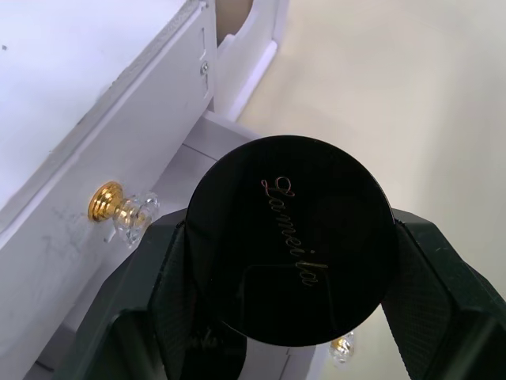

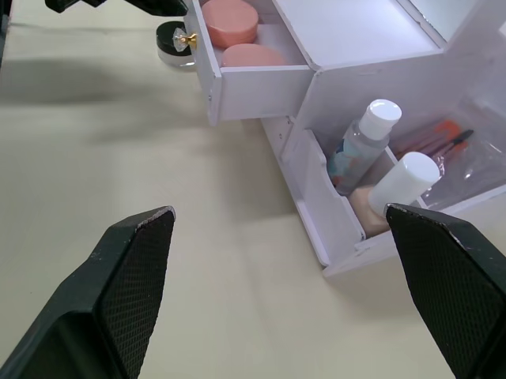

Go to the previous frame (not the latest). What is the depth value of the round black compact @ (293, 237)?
The depth is 74 mm.
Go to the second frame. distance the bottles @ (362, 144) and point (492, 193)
Roughly 86 mm.
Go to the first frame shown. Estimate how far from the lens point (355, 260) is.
Around 74 mm.
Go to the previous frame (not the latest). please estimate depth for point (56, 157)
It's about 74 mm away.
